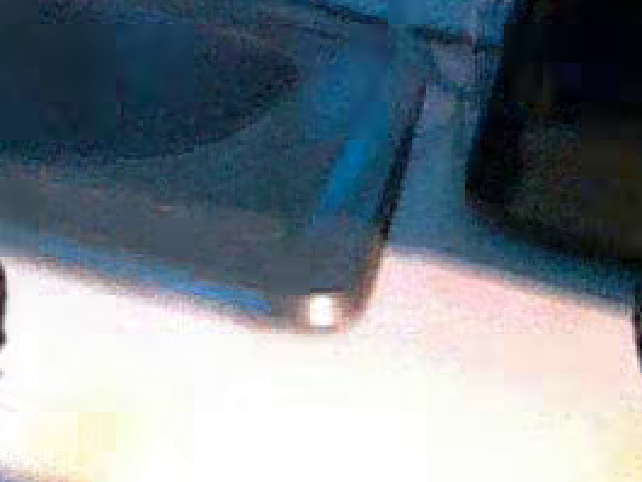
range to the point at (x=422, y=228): 27.6 cm
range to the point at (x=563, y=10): 25.1 cm
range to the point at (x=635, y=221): 26.1 cm
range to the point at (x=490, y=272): 25.2 cm
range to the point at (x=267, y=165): 30.0 cm
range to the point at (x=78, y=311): 18.6 cm
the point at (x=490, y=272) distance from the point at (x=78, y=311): 11.1 cm
